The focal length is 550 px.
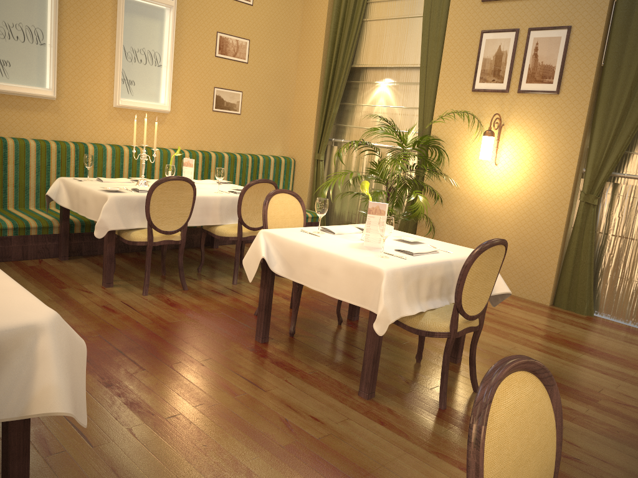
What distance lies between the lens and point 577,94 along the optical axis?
5.11m

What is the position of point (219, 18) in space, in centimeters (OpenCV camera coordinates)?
(-120, -267, 669)

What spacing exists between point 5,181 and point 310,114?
3863 millimetres

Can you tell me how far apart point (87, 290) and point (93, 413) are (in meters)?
1.91

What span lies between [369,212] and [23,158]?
149 inches

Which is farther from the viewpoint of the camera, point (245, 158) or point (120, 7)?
point (245, 158)

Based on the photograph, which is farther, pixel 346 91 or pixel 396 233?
pixel 346 91

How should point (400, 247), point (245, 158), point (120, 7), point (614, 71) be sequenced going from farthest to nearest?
point (245, 158) → point (120, 7) → point (614, 71) → point (400, 247)

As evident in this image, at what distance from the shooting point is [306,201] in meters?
7.72

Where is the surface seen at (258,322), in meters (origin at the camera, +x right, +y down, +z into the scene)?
(-0.40, 0.55, 3.64)

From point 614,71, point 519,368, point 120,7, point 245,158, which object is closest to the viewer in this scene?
point 519,368

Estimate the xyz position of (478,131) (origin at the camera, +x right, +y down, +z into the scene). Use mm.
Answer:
(1686, -1134, 5828)

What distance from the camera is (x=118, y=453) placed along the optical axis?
2.30m

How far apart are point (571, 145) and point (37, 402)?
196 inches

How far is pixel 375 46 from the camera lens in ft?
22.6

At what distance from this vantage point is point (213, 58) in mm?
6742

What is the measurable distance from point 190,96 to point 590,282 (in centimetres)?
483

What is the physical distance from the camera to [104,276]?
4408 millimetres

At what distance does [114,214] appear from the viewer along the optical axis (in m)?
4.24

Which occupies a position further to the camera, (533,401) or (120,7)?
(120,7)

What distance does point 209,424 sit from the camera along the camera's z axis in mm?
2595

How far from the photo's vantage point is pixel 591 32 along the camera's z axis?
500cm

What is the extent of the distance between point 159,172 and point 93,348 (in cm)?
343
